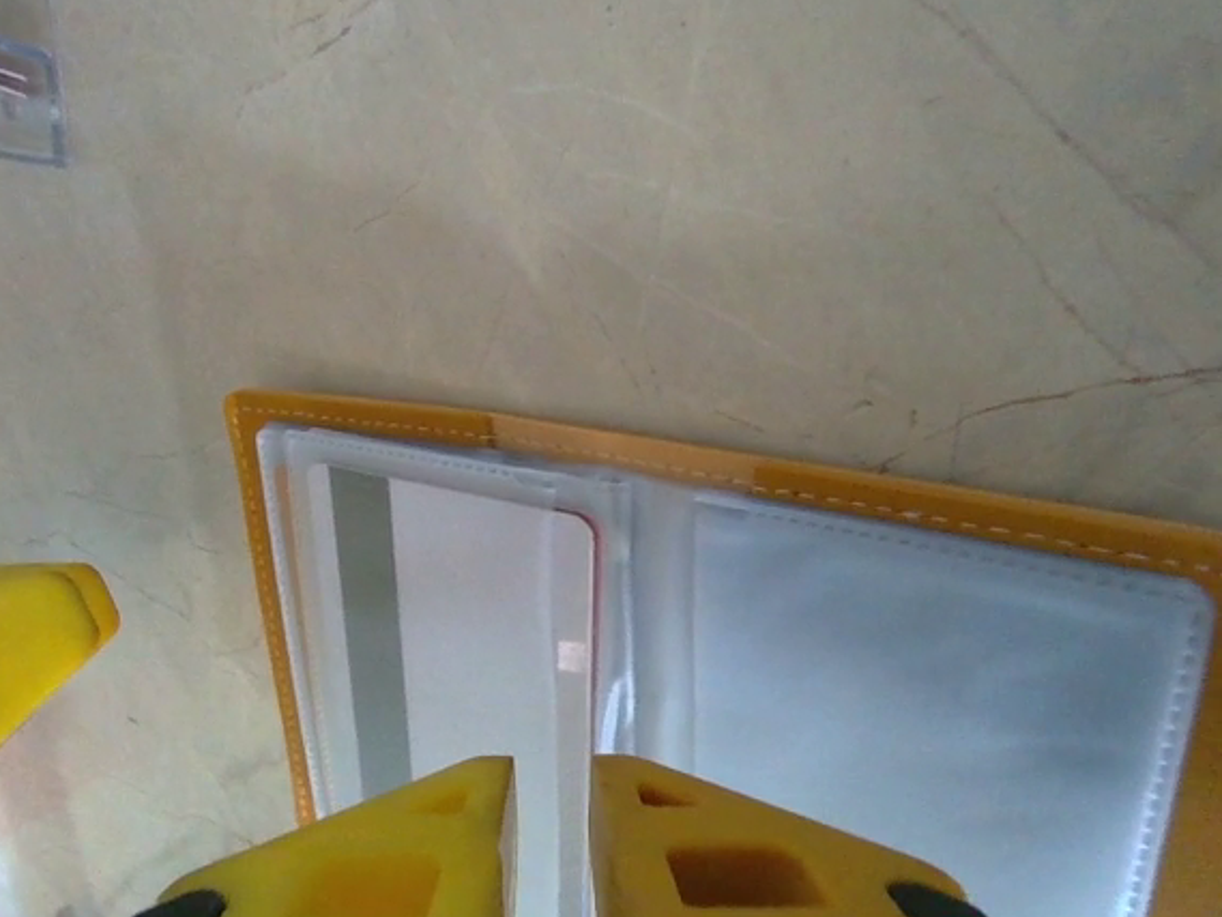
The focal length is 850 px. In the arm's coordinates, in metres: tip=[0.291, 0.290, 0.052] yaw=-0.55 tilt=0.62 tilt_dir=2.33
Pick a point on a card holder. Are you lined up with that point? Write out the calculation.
Card holder: pixel (973, 705)
Going straight down, the gripper lands at: (684, 673)
Error right in the image ≈ 0.036 m
Error up in the image ≈ 0.004 m
Image right, in the arm's axes = (cos(yaw), sin(yaw)) = (cos(-0.55), sin(-0.55)) = (0.853, -0.523)
Image up, in the arm's axes = (-sin(yaw), cos(yaw)) = (0.523, 0.853)
Move = error right * image right + error up * image up = 0.036 * (0.853, -0.523) + 0.004 * (0.523, 0.853) = (0.033, -0.015) m
Goal = tip + move = (0.291, 0.290) + (0.033, -0.015) = (0.324, 0.275) m
Length of the move = sqrt(0.033^2 + (-0.015)^2) = 0.036 m
Lined up (within 0.02 m)? 0.036 >= 0.02, so no
